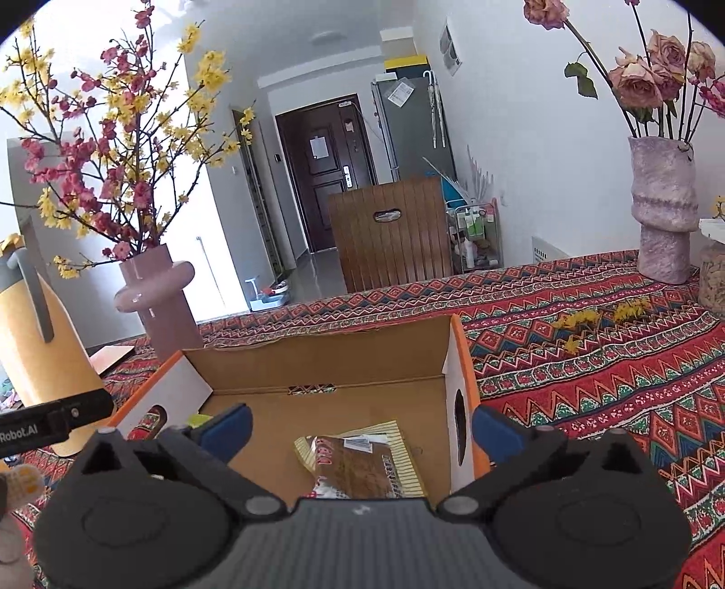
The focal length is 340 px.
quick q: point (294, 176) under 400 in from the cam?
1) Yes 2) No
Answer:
1
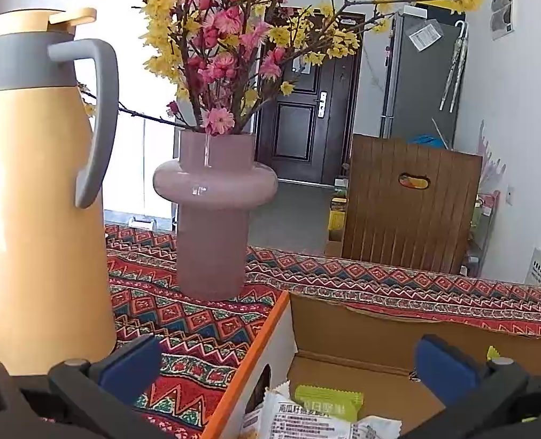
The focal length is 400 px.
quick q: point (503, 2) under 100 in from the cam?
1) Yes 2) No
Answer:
1
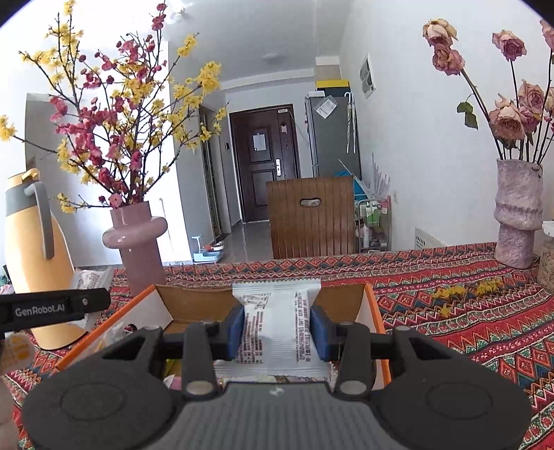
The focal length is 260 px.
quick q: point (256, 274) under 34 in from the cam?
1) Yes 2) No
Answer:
1
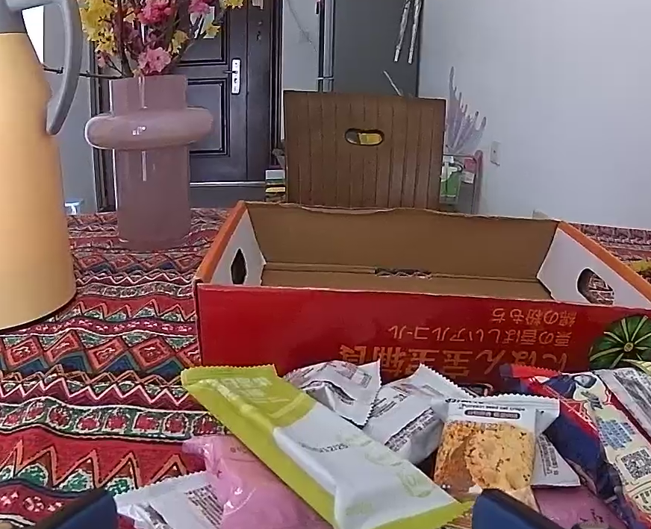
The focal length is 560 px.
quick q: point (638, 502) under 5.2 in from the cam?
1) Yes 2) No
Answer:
2
